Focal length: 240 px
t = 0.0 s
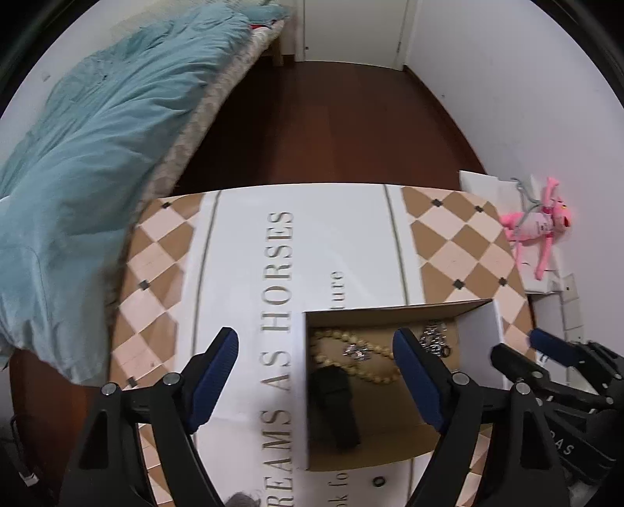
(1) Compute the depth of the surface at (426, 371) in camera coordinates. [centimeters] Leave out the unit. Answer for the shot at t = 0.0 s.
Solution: 7.9
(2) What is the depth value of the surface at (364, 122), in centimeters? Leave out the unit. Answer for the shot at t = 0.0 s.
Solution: 108.8
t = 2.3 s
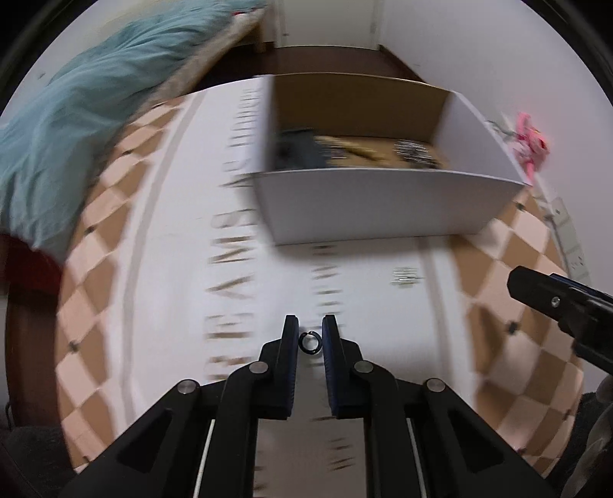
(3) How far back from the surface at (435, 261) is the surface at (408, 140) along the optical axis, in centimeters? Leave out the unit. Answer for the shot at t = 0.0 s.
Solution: 77.9
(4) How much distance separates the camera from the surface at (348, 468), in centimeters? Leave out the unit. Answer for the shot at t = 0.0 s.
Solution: 11.8
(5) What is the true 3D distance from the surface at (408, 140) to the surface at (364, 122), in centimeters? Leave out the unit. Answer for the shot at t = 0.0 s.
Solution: 24.9
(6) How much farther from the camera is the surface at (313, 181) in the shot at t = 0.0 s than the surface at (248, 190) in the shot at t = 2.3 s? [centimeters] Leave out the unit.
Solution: 71.9
